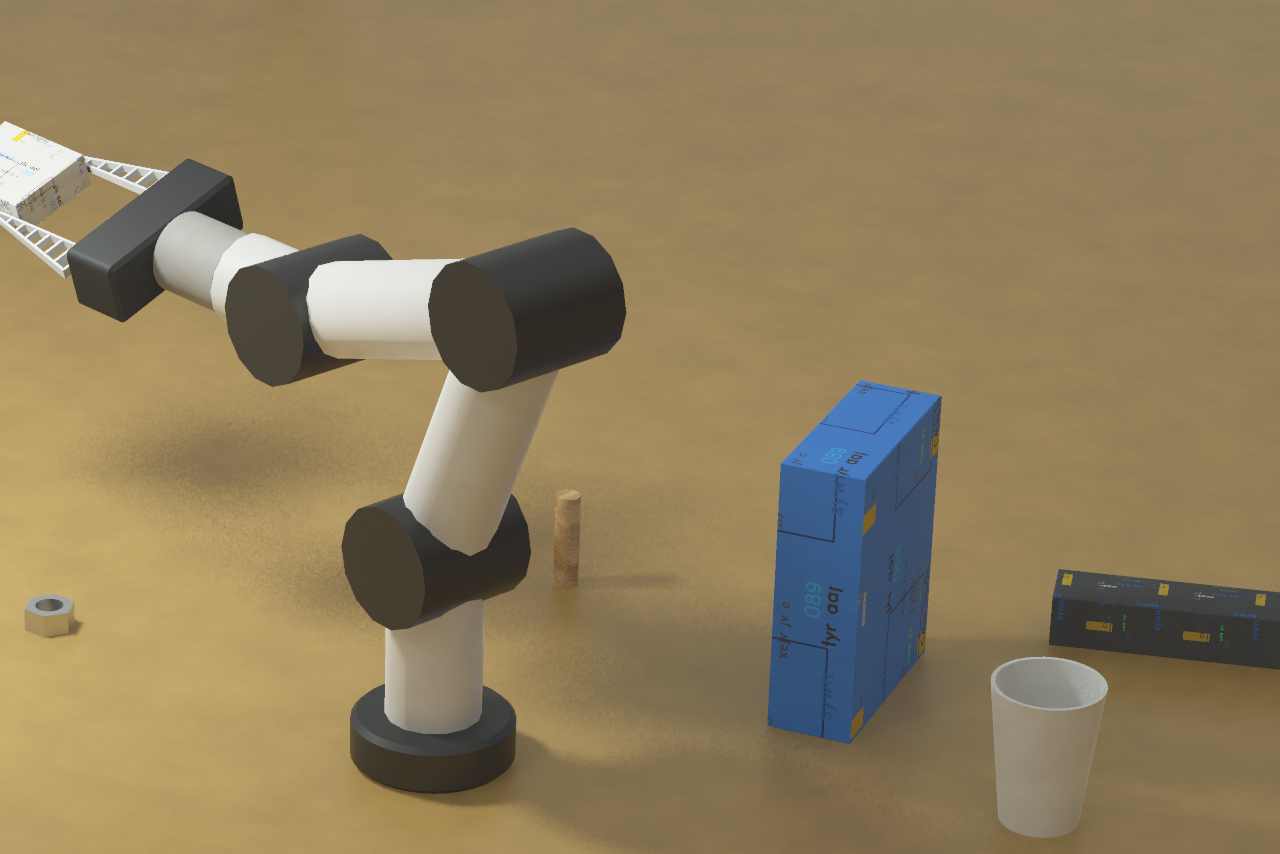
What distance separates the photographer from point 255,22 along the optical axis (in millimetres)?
4513

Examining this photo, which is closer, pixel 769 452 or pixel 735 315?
pixel 769 452

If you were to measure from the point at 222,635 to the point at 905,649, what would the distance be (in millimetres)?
492

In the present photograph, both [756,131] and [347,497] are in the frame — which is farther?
[756,131]

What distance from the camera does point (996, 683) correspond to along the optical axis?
120.18 inches

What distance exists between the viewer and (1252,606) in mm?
3303

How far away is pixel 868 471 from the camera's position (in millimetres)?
3101

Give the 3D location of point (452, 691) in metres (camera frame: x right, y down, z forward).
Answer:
(-0.126, 0.178, 3.081)

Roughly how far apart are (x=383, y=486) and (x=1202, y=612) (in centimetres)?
65.6

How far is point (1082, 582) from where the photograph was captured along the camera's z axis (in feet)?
10.925

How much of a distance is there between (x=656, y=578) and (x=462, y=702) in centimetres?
34.7

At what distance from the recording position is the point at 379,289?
9.946 ft

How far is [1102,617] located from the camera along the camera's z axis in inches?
130.16

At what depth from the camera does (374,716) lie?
3.111 metres

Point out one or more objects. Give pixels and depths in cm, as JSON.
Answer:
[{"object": "cup", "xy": [1044, 741], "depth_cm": 302.0}, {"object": "nut", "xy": [49, 615], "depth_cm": 327.3}]

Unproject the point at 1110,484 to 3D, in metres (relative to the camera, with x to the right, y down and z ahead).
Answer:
(0.369, 0.045, 3.582)

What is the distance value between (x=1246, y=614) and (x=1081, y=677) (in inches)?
10.41

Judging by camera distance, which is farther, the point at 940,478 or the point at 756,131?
the point at 756,131
